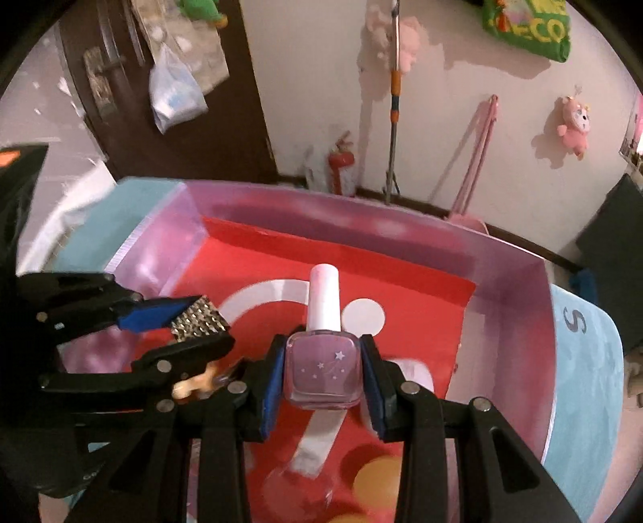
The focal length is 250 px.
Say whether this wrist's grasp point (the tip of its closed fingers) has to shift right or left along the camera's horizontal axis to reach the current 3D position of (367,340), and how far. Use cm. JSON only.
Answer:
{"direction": "right", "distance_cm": 1.9}

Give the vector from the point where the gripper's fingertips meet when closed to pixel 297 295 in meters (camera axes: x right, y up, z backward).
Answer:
(-0.021, 0.023, -0.070)

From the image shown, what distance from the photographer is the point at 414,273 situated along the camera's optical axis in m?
0.17

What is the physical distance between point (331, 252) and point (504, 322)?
0.15 m

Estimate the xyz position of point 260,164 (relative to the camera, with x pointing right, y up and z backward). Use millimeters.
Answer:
(-344, 642, -1245)

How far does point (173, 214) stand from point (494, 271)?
0.915ft

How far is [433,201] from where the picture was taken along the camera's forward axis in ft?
3.70

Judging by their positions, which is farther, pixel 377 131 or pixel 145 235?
pixel 377 131

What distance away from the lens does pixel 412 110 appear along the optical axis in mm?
783

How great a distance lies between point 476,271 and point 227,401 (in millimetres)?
176

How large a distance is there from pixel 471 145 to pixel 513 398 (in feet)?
3.48

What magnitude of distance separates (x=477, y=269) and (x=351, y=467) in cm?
16.4

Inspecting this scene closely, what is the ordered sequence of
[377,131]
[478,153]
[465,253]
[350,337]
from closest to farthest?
[350,337] → [465,253] → [478,153] → [377,131]

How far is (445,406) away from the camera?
6.8 centimetres

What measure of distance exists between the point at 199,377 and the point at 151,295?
11.0 centimetres

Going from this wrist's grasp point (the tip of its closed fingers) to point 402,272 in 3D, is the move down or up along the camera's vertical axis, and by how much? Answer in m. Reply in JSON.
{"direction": "up", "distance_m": 0.041}

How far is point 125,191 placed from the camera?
367 millimetres

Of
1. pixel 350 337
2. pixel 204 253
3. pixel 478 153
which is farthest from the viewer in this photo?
pixel 478 153

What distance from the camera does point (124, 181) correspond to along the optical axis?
0.40 m

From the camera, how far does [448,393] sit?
14.6 cm

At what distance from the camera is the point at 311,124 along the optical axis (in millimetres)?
1046

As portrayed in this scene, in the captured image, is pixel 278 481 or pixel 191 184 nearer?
pixel 278 481

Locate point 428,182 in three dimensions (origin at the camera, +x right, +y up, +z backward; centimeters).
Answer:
(51.6, 47.0, -105.0)

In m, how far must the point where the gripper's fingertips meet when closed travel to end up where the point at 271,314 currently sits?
0.08

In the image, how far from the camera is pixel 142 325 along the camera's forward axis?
116 millimetres

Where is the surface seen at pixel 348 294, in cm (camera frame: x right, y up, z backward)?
(2.1, -1.2, -19.3)

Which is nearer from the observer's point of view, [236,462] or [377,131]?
[236,462]
